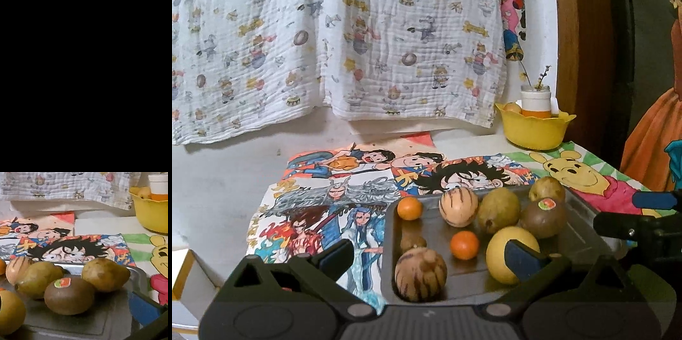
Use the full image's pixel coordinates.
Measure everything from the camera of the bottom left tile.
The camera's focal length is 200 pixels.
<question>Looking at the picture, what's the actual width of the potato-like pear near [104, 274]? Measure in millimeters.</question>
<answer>66 millimeters</answer>
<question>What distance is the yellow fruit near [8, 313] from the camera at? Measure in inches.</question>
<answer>8.4 inches</answer>
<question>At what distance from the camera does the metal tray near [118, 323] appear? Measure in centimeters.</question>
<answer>23.3 centimeters</answer>
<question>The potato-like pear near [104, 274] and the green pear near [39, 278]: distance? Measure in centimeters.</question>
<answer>9.1 centimeters</answer>
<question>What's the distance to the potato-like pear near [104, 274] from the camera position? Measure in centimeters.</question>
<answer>26.9 centimeters</answer>
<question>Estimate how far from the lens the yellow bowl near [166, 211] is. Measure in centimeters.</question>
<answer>42.0 centimeters</answer>
